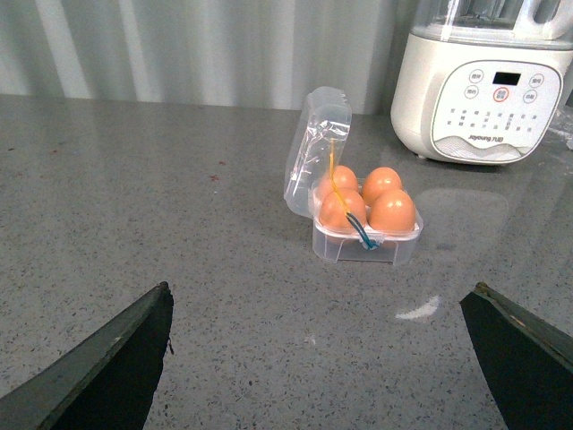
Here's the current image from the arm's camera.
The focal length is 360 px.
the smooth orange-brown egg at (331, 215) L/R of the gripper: right
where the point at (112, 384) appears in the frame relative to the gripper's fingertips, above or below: below
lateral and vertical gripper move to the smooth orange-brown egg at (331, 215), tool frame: right 3.2 cm and down 8.5 cm
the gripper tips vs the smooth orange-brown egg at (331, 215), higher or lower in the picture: lower
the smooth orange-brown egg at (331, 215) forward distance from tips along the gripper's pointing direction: 19.8 cm
